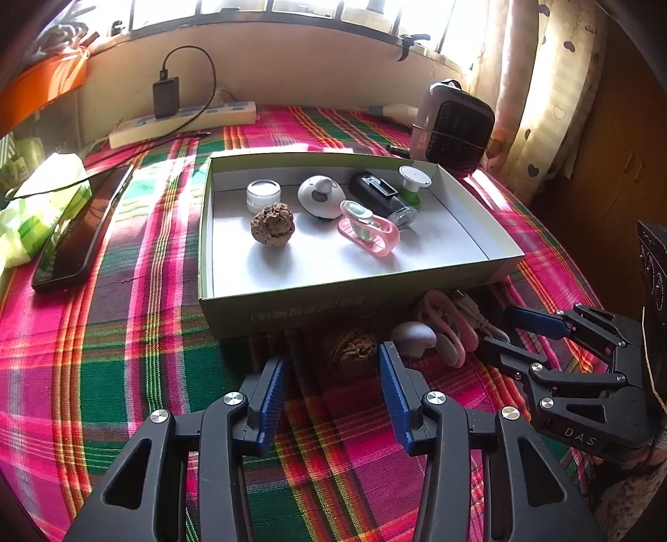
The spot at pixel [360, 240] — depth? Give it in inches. Somewhere near 7.5in.
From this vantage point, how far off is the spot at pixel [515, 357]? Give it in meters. Around 0.123m.
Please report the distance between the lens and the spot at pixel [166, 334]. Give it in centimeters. The camera is 12.0cm from the spot at pixel [166, 334].
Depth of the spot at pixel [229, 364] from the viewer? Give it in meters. Somewhere near 0.120m.
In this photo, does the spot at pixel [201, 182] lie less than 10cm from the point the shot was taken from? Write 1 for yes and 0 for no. 0
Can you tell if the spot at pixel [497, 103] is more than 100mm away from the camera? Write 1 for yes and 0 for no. 1
